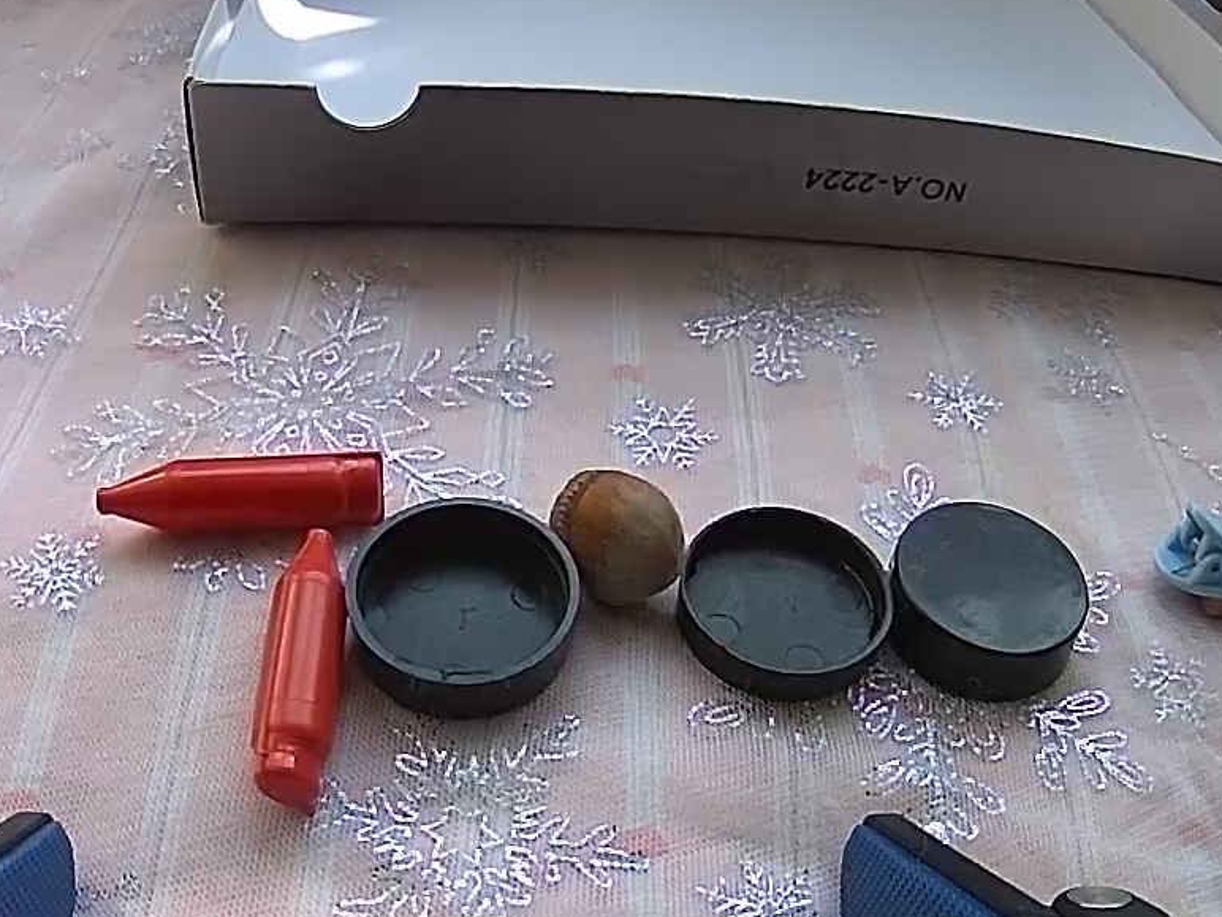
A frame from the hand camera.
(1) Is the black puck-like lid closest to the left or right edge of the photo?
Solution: right
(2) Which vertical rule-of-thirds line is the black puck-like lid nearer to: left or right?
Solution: right
